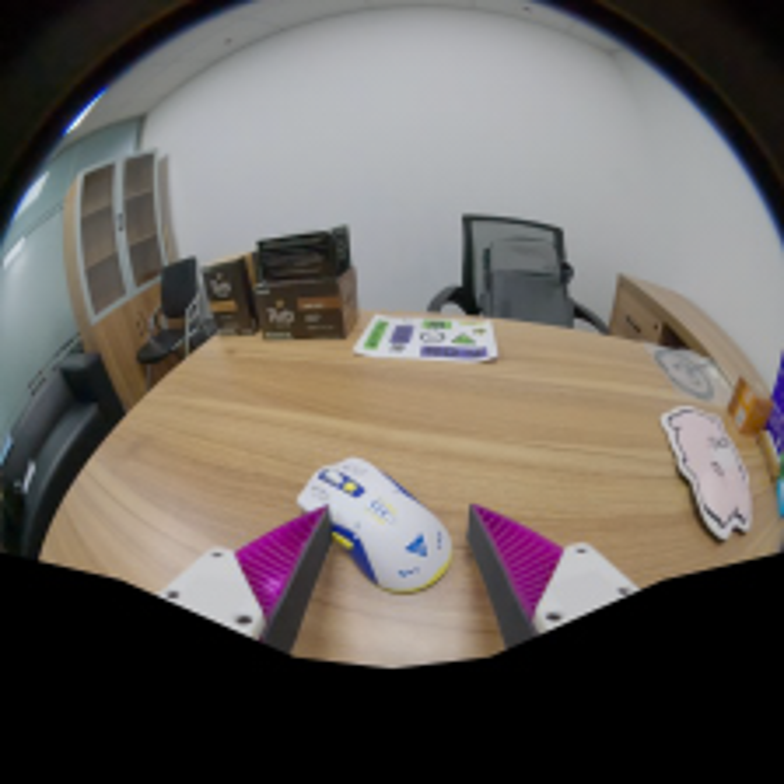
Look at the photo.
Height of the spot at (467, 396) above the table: 0.0 centimeters
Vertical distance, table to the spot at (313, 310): 5.1 centimeters
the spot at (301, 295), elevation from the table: 7.6 centimeters
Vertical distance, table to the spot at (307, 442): 0.0 centimeters
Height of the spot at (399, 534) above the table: 3.8 centimeters
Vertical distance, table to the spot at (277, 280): 10.1 centimeters
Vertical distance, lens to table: 20.6 centimeters
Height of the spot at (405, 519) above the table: 4.0 centimeters
